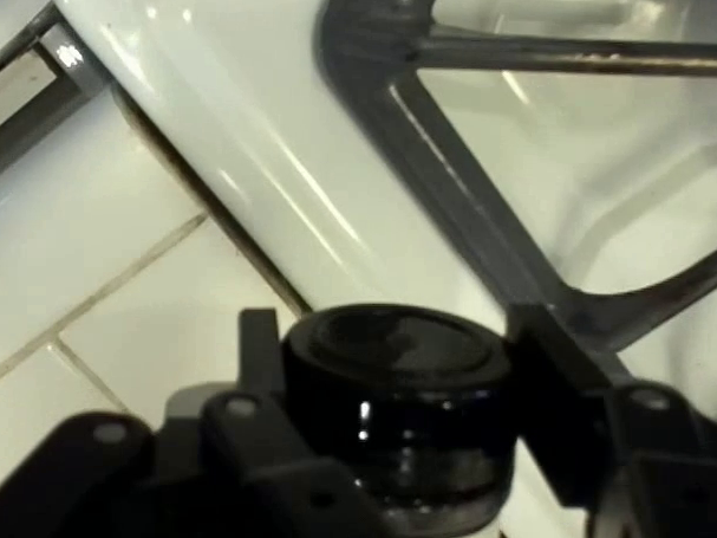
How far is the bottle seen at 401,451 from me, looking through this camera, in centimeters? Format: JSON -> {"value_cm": 14.0}
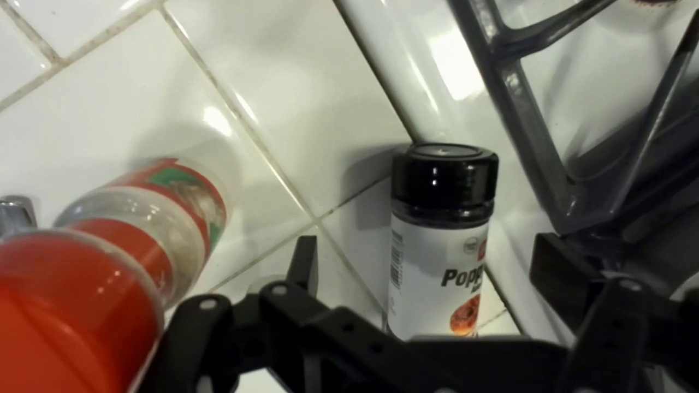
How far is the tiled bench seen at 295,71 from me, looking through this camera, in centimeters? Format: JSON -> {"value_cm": 17.0}
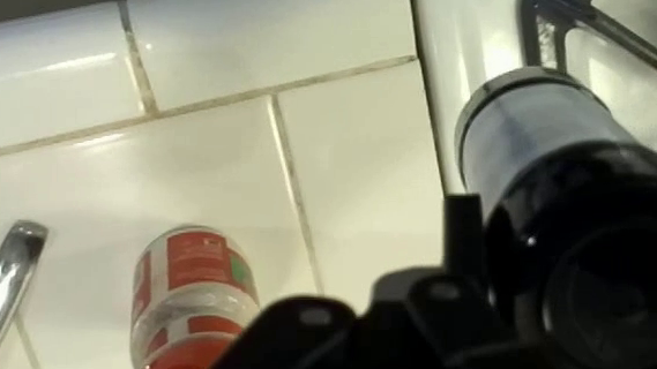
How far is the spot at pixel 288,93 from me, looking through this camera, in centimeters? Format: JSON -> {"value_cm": 32.9}
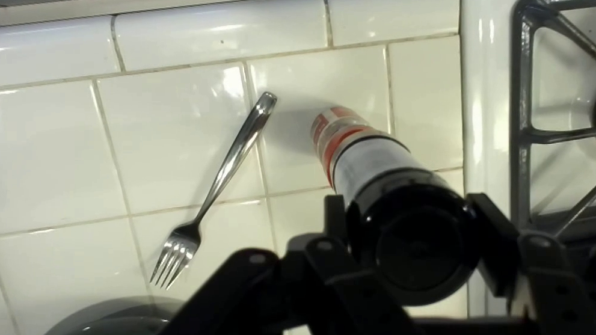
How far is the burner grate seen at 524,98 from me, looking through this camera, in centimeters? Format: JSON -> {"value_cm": 36.0}
